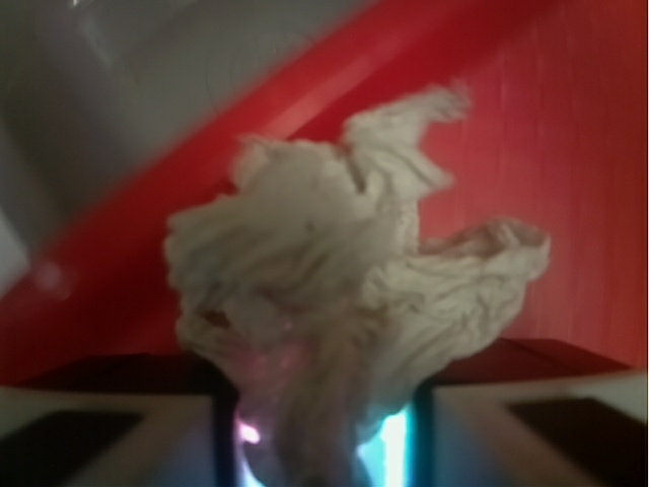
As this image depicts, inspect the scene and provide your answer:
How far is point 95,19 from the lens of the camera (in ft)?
0.229

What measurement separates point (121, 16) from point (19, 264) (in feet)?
0.196

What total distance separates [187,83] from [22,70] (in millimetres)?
42

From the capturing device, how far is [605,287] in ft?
0.221

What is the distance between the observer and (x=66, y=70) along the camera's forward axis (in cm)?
7.0

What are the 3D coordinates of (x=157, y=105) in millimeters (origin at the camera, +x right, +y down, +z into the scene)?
(-32, -30, 69)

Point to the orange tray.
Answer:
(578,132)

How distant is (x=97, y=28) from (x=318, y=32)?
0.164 feet

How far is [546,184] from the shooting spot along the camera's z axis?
68 millimetres

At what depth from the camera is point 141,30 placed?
0.228ft

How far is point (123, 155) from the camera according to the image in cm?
6.9

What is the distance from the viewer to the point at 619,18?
0.216 ft

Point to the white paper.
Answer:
(346, 264)

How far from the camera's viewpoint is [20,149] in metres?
0.070

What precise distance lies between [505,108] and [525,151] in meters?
0.010

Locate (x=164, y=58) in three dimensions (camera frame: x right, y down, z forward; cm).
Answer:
(-3.1, -4.1, 6.9)
